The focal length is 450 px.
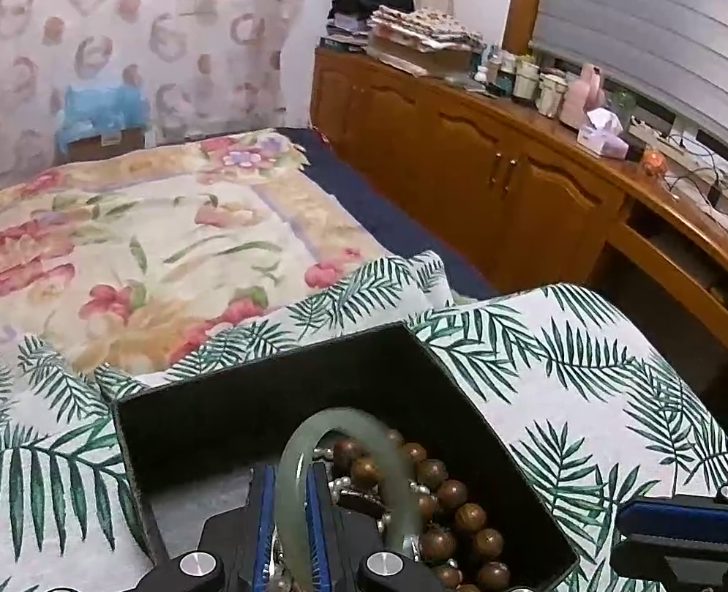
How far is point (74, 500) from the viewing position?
0.151 meters

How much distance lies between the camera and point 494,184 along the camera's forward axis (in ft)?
4.492

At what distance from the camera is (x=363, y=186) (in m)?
1.157

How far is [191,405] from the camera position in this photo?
15.5cm

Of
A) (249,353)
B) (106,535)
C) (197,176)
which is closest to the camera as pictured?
(106,535)

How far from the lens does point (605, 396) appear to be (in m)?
0.280

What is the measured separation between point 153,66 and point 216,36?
0.288 metres

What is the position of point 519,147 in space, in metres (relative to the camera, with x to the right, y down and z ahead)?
(0.476, -0.455, 1.259)

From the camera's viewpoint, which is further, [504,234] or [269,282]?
[504,234]

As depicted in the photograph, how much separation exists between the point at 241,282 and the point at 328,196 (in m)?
0.418

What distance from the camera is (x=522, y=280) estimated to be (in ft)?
4.505

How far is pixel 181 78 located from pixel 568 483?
6.306 ft

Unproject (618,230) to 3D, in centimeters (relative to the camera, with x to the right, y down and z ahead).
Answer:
(68.3, -19.7, 106.1)

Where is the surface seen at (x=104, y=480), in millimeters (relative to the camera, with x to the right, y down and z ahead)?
(-114, 80, 163)

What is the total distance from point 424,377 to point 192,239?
743mm

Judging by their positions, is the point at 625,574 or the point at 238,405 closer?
the point at 625,574

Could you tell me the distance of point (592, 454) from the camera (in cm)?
23.7

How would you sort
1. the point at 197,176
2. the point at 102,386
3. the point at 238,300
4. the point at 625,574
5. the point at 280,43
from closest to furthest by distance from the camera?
the point at 625,574 < the point at 102,386 < the point at 238,300 < the point at 197,176 < the point at 280,43

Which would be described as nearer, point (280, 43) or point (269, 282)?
point (269, 282)

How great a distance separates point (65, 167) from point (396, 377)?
1196 millimetres

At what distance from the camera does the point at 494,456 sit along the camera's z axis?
0.527 ft

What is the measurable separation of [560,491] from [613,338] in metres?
0.176

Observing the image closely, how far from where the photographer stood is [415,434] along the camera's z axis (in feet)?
0.654
